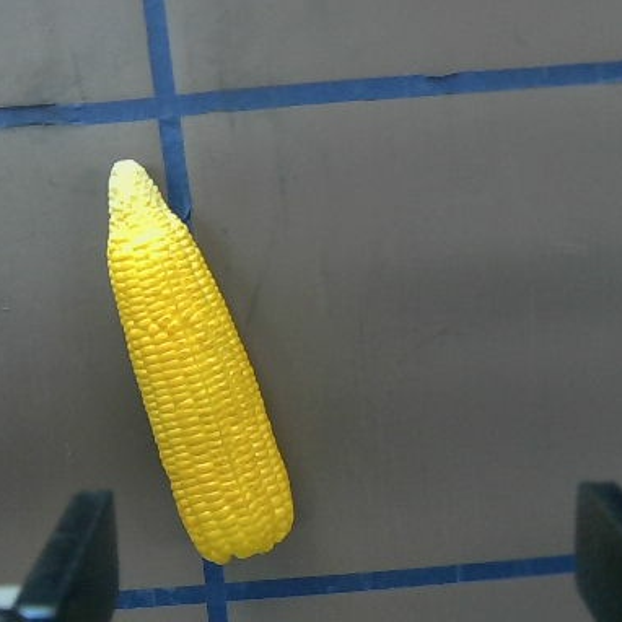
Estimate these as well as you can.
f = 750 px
(1) How far does the corn extend at its longest?
(A) 37.1 cm
(B) 18.1 cm
Solution: B
(2) In the real world, how wide is the corn?
(A) 33.6 cm
(B) 9.1 cm
(C) 4.7 cm
(D) 17.5 cm
Solution: C
(3) How far does the camera sit from the corn?
(A) 16.2 cm
(B) 32.0 cm
(C) 8.2 cm
(D) 4.2 cm
Solution: B
